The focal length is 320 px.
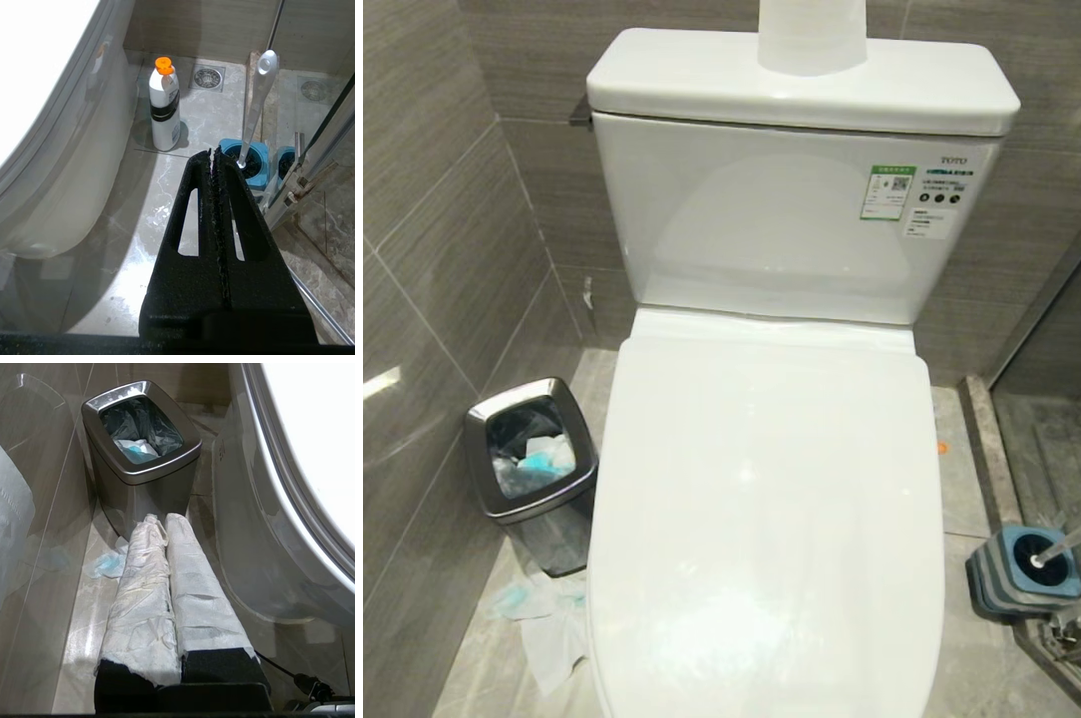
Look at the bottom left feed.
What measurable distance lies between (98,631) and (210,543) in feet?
1.197

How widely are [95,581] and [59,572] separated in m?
0.170

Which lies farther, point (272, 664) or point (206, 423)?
point (206, 423)

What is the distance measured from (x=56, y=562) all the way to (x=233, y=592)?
1.436 feet

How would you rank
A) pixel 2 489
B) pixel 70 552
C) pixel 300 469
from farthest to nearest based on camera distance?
pixel 70 552
pixel 300 469
pixel 2 489

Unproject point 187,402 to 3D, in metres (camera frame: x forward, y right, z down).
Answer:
(1.034, 0.026, -0.438)

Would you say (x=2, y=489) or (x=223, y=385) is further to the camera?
(x=223, y=385)

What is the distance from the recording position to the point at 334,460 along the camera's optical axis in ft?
1.232

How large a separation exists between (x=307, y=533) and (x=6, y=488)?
31.1 centimetres

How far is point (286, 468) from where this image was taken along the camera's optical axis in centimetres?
39.3

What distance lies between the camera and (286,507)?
38.8cm

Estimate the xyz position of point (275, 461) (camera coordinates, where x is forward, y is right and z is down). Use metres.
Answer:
(0.414, 0.118, -0.097)

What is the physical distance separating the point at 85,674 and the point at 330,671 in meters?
0.522

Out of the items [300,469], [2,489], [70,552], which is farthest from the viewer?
[70,552]

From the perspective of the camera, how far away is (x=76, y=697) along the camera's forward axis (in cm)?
64.2

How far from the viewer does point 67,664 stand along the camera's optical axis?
2.149 feet

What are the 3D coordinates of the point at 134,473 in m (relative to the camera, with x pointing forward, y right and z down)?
(0.543, -0.076, -0.114)

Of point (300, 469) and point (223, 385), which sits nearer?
point (300, 469)

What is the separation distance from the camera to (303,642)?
74.5 centimetres

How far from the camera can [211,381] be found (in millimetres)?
991

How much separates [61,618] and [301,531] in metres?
0.472

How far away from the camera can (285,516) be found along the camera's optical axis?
1.277 ft

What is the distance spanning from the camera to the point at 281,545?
0.436 m
